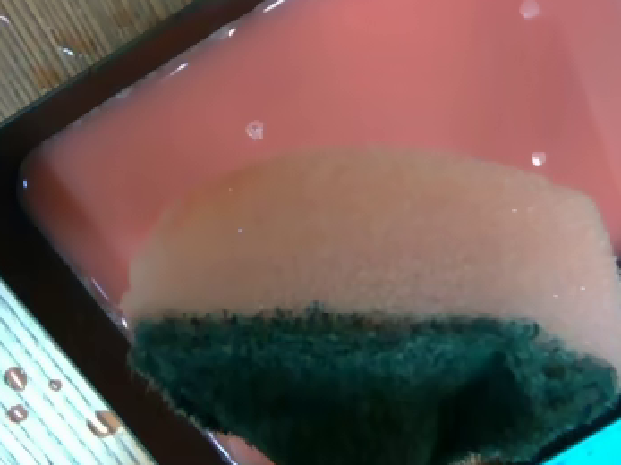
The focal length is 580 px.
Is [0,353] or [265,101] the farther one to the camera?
[0,353]

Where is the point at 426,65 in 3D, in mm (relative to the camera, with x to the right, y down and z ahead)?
(46, -66, 228)

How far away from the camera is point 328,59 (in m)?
0.225

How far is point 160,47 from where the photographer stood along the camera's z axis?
0.671 feet

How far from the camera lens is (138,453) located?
0.264 m

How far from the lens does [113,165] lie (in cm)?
22.9

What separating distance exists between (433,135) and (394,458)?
18.8 cm

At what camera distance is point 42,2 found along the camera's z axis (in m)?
0.223

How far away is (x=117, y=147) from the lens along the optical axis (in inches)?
8.97

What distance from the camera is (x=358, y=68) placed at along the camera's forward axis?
0.227m

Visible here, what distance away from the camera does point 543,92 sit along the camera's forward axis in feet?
0.762

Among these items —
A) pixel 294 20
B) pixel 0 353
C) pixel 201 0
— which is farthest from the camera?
pixel 0 353

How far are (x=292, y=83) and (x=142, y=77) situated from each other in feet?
0.184

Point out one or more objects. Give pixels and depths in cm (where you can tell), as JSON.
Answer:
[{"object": "sponge", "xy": [380, 295]}, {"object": "red tray", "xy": [371, 76], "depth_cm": 22.8}]

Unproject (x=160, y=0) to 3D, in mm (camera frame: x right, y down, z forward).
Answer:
(-56, -88, 224)

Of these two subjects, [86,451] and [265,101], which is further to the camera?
[86,451]

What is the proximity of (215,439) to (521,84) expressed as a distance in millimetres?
201

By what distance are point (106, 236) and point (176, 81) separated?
67 millimetres
